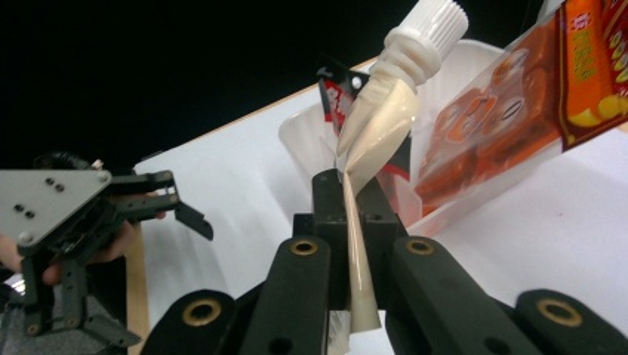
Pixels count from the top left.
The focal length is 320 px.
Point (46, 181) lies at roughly 20.8 centimeters from the camera.
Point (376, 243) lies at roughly 8.1 centimeters from the camera.
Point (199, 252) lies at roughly 34.0 centimeters from the camera.
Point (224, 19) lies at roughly 96.4 centimeters from the camera.
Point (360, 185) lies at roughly 9.7 centimeters from the camera.
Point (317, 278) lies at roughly 6.2 centimeters from the camera.
